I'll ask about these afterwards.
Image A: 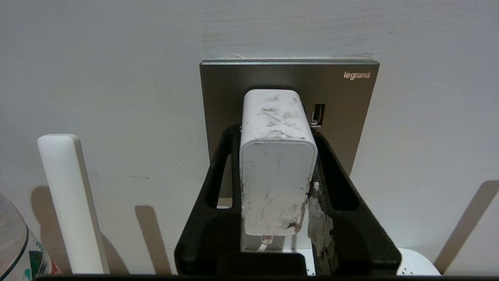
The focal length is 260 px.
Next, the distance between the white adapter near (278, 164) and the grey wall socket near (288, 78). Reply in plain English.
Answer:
The white adapter near (278, 164) and the grey wall socket near (288, 78) sit about 4.4 centimeters from each other.
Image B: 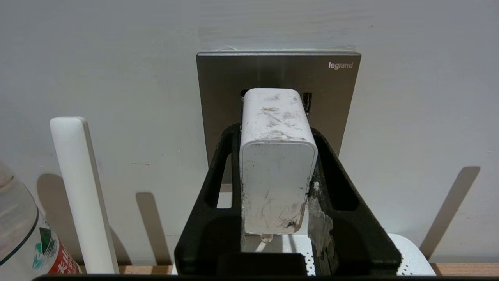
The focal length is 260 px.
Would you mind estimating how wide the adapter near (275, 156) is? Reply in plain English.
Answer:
Side to side, the width of the adapter near (275, 156) is about 3.0 centimeters.
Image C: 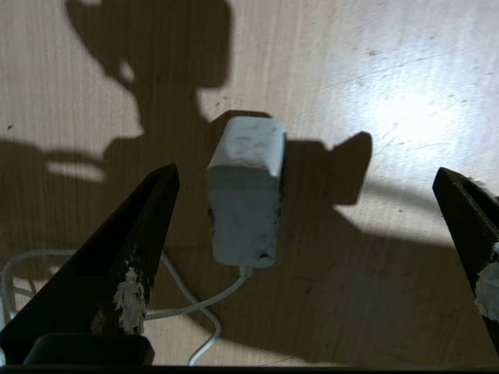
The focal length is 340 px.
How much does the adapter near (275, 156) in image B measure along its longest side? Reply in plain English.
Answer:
Physically, the adapter near (275, 156) in image B is about 7.0 centimeters in length.
